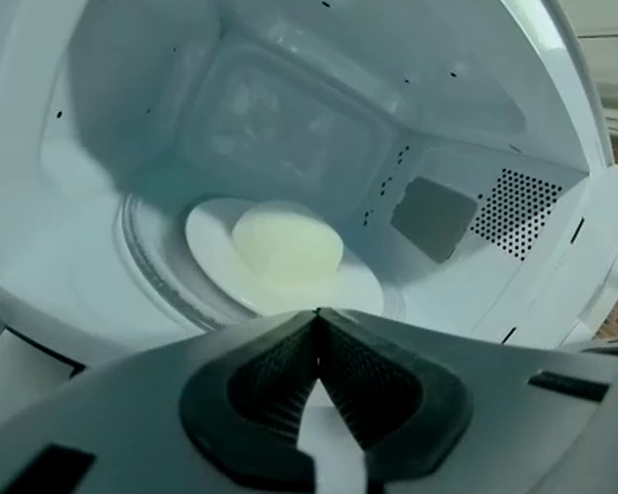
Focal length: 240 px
What's the depth of the spot at x=381, y=100 in this frame, in inches? 9.8in
Is it the spot at x=509, y=161 or the spot at x=299, y=46 that's closer to the camera? The spot at x=509, y=161
How far away from the viewer does the spot at x=125, y=60 sit, in inches? 3.9in
